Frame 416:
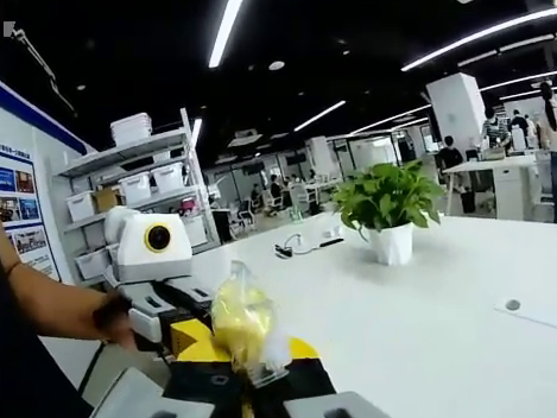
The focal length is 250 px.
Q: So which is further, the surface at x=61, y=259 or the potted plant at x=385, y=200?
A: The farther one is the surface at x=61, y=259.
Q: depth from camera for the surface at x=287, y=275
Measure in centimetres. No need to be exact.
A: Maybe 92 cm.
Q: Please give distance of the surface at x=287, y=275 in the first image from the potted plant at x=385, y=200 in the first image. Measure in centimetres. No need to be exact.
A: Straight line: 46 cm.
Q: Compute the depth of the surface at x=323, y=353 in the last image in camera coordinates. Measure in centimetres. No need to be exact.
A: I'd say 43 cm.
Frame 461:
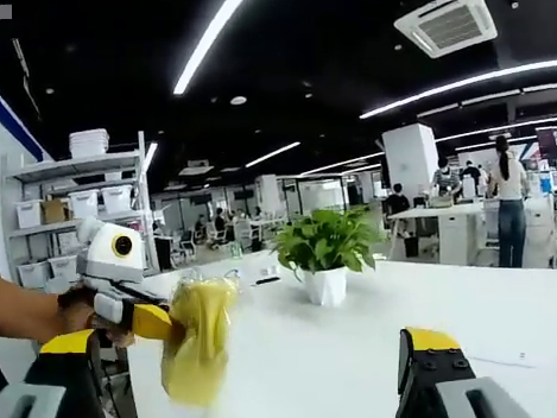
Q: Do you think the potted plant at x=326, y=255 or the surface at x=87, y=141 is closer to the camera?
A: The nearer one is the potted plant at x=326, y=255.
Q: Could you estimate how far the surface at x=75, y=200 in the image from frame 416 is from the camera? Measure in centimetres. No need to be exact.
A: The camera is 178 cm from the surface at x=75, y=200 in the image from frame 416.
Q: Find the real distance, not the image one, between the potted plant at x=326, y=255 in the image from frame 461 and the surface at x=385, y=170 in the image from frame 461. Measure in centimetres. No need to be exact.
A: I get 532 cm.
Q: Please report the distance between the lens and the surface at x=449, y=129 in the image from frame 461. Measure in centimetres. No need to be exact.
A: It's 479 cm away.
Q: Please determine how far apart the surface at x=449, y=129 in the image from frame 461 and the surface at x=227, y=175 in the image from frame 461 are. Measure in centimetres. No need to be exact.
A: Around 561 cm, point to point.
